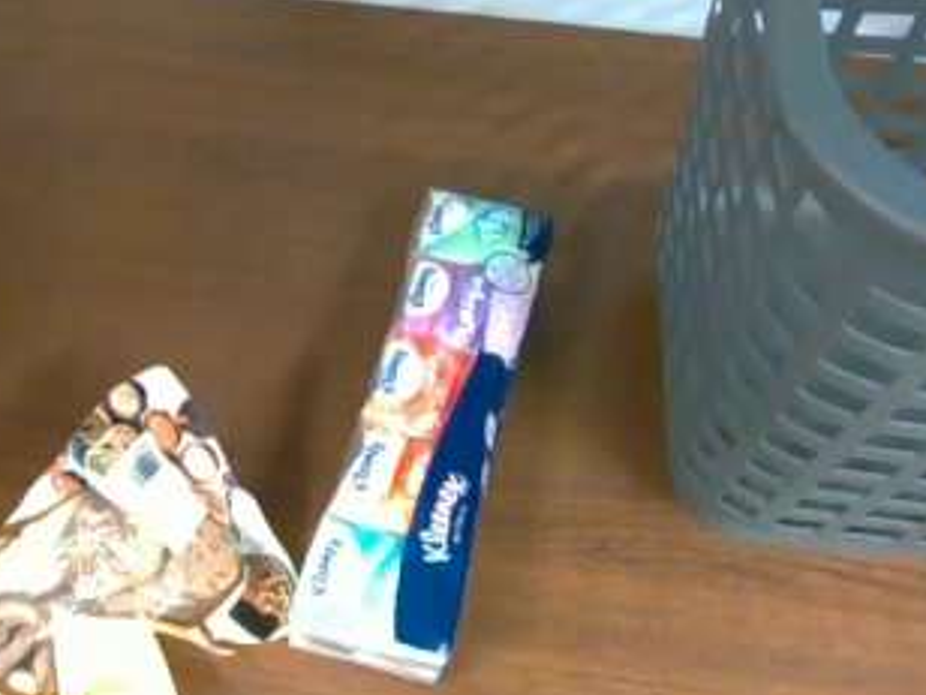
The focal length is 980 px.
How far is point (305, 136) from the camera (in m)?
0.647
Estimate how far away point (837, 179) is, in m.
0.258
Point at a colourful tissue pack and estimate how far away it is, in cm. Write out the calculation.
Position in the image: (386, 564)
Edge pixels: (363, 415), (491, 450)
Span in pixels = sqrt((491 - 363)^2 + (450 - 415)^2) = 133 px
True span ≈ 6.4 cm
Distance = focal length * true span / span in pixels = 980 * 6.4 / 133 = 47.2 cm
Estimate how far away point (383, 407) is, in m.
0.479
